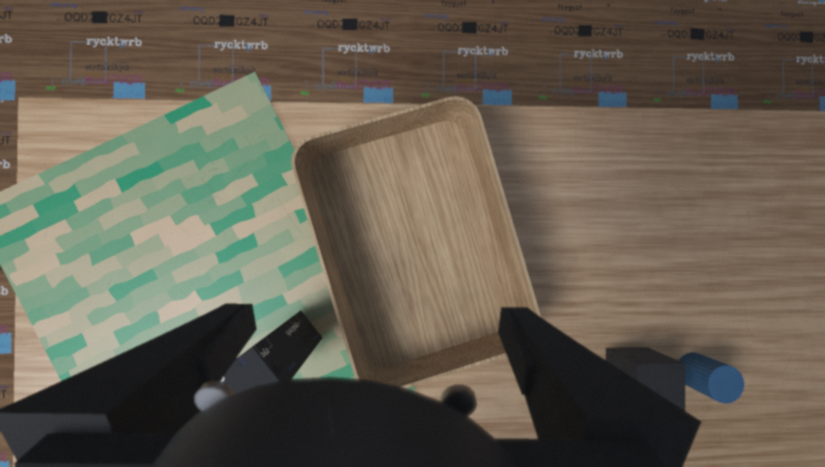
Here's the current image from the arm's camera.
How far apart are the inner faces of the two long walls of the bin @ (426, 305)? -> 14cm
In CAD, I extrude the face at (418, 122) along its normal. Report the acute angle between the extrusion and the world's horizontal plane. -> 0 degrees
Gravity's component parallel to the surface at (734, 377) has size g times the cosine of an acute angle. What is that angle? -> 90 degrees
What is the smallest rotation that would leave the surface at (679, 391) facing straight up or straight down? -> 0 degrees
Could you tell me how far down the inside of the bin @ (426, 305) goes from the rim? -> 5cm
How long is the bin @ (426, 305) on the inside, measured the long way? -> 19cm
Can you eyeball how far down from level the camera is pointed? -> 87 degrees
